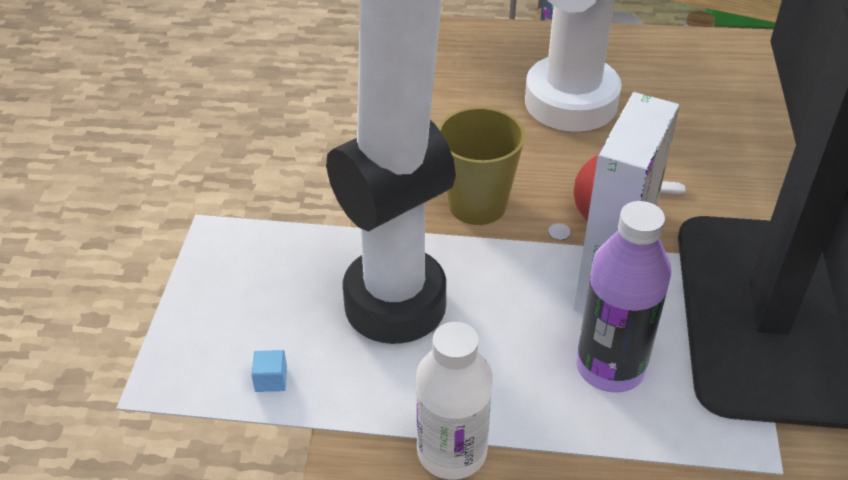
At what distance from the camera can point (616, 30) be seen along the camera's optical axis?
3.745 feet

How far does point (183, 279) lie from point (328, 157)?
0.219m

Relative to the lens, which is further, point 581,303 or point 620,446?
point 581,303

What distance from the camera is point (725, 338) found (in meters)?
0.802

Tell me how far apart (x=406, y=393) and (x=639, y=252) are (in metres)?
0.218

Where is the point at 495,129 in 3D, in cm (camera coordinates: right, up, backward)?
(6.6, 10.1, -90.6)

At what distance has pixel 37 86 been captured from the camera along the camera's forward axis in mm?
2110

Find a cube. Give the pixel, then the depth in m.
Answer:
(269, 370), 0.763 m

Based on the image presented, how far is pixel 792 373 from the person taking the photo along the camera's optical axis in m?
0.777

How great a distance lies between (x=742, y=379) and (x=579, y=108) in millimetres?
334

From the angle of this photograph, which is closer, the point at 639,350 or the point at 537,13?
the point at 639,350

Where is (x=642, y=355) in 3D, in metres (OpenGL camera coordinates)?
(0.166, -0.088, -0.751)

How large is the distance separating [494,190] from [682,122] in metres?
0.261

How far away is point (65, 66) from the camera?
2.161m

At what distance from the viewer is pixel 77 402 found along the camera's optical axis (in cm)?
152.9

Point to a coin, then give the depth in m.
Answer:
[559,232], 0.904 m

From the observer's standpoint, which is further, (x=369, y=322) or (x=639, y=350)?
(x=369, y=322)

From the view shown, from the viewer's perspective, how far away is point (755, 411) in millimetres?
752

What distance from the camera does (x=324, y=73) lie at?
214.0 centimetres
